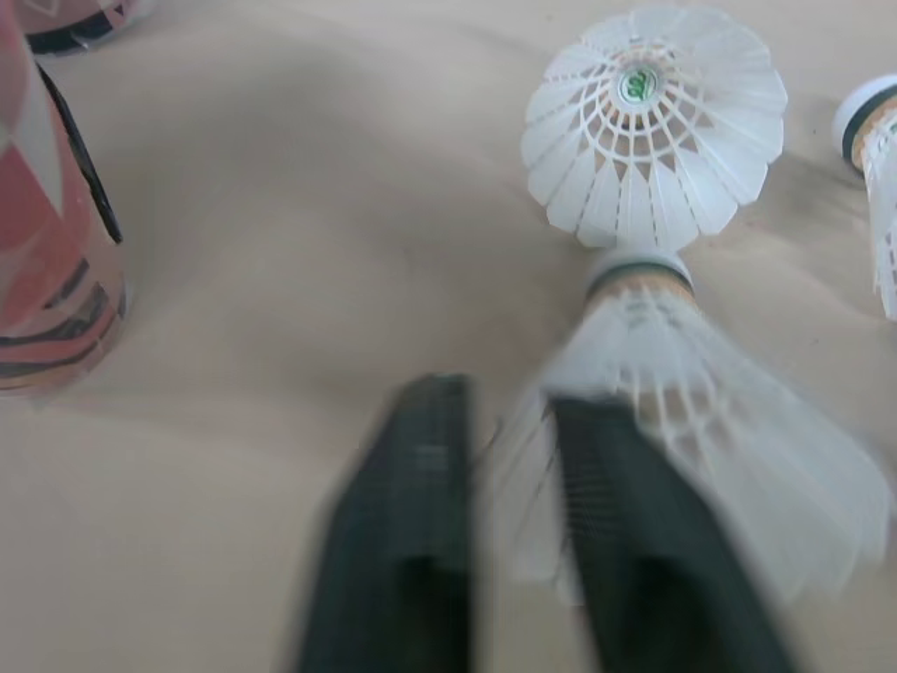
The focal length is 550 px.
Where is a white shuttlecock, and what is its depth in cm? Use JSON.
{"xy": [652, 133], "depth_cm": 16.3}
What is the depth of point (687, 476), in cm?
7.1
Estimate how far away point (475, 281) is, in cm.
17.2
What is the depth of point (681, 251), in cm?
18.1
